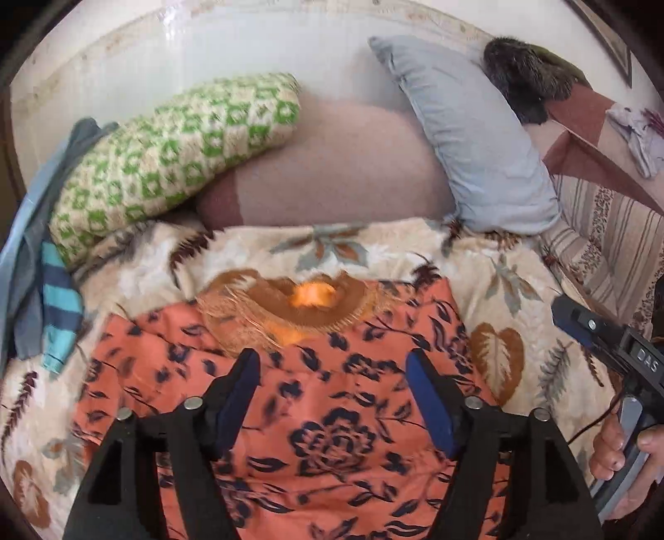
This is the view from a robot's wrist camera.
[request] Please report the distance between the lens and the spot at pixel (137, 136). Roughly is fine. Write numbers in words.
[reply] Two hundred ninety-two millimetres
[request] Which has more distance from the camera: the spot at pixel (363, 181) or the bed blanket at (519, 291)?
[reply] The spot at pixel (363, 181)
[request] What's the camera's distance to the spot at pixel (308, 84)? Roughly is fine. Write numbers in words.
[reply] Five hundred sixty-four millimetres
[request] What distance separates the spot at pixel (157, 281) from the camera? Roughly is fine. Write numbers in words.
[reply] Three hundred nine millimetres
